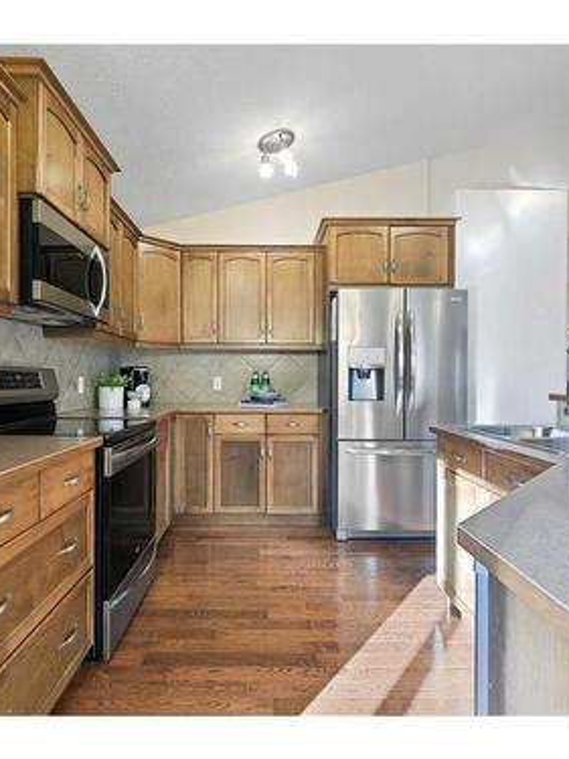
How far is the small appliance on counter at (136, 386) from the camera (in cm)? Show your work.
Opposite edges: (142, 365), (142, 407)
Real size ≈ 33.0 cm
Apparent size = 407 - 365 = 42 px
Focal length ≈ 500 px
Distance from the camera = focal length × real size / apparent size = 500 × 33.0 / 42 = 392.9 cm
